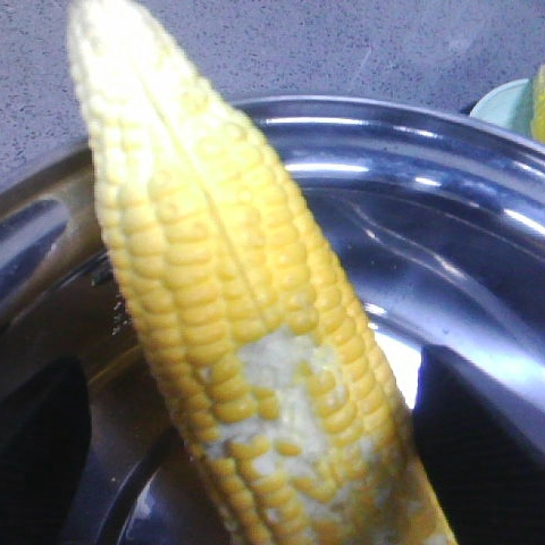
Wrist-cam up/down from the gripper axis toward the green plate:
up
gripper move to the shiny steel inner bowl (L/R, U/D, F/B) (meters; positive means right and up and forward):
0.07, 0.01, 0.05
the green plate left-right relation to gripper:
right
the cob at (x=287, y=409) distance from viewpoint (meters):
0.10
